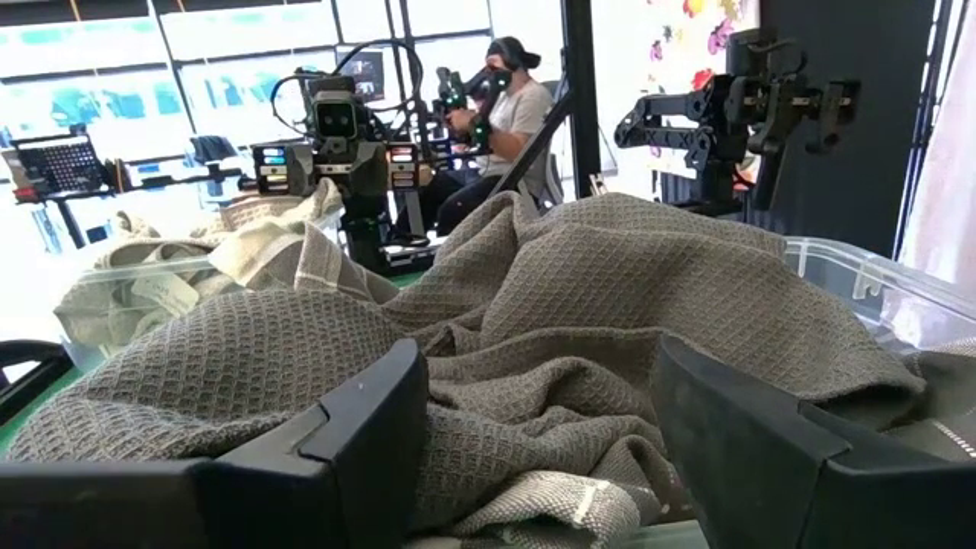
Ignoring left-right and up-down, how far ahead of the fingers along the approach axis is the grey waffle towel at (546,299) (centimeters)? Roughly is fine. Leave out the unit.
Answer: 12
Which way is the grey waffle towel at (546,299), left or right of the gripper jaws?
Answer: right
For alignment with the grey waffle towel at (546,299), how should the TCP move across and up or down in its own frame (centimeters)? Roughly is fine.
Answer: right: 1, down: 3
